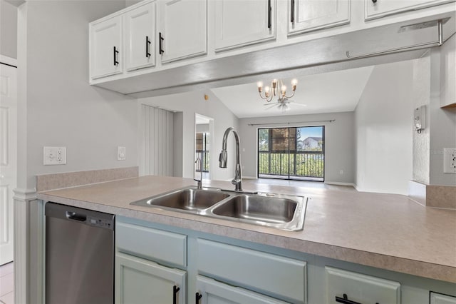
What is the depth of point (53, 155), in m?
1.471
